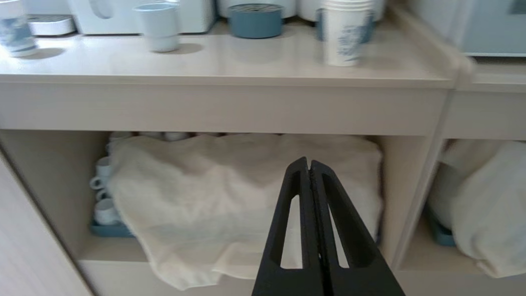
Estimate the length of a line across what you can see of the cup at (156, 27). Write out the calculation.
Real span ≈ 7.0 cm
Edge pixels: (139, 28), (178, 26)
Span in pixels = √((178 − 139)² + (28 − 26)²) = 39 px
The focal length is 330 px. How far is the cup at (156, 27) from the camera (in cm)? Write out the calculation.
Distance from the camera = focal length × real span / span in pixels = 330 × 7.0 / 39 = 59.2 cm
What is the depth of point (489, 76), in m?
0.52
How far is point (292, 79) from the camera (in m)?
0.52
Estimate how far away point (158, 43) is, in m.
0.60
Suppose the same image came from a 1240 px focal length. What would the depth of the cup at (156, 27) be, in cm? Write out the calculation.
Distance from the camera = focal length × real span / span in pixels = 1240 × 7.0 / 39 = 222.6 cm
